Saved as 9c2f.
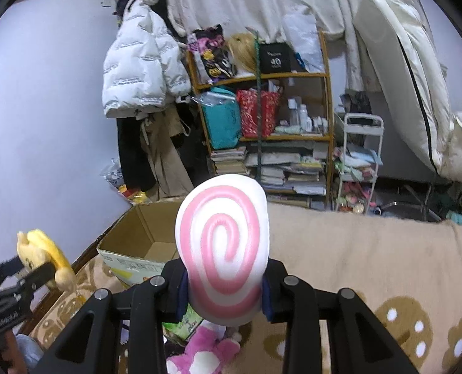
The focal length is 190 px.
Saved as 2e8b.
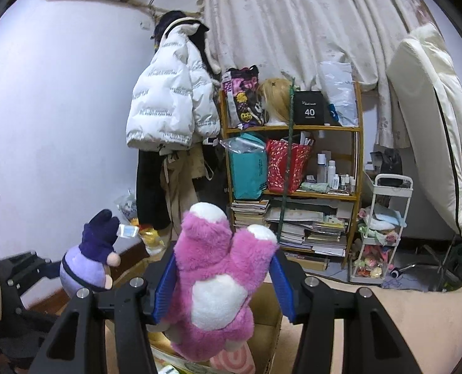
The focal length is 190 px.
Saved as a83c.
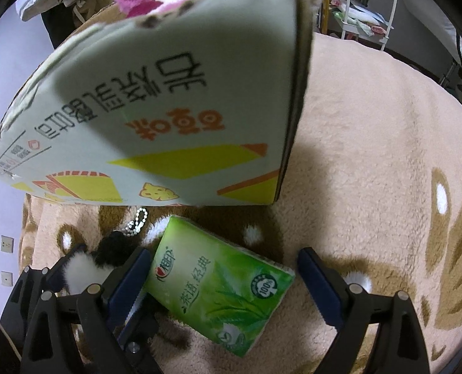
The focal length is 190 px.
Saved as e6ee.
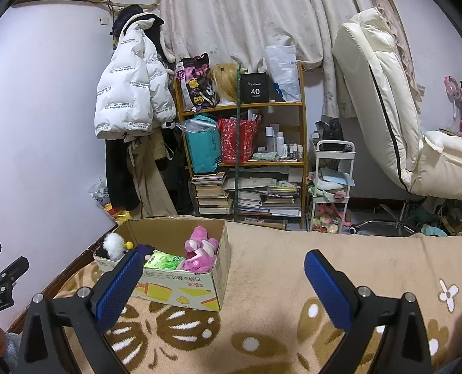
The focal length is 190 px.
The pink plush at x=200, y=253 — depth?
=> About 0.300 metres.
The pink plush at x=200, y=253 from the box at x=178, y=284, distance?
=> About 0.064 metres.
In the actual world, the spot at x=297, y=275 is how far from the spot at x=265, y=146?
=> About 0.958 metres.
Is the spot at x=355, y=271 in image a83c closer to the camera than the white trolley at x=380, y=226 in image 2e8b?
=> Yes.
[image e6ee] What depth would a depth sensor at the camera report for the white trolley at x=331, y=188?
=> About 0.862 metres.
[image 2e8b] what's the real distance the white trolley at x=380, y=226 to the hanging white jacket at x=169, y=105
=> About 1.033 metres.
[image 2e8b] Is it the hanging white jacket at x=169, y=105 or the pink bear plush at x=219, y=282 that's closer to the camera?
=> The pink bear plush.
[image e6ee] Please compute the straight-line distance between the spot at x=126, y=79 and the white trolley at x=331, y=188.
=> About 1.124 metres.
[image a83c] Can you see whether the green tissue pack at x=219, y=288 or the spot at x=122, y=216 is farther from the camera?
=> The spot at x=122, y=216.
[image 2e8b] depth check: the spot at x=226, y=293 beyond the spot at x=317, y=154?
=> No.
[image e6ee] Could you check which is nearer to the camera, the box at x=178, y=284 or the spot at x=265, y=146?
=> The box at x=178, y=284.
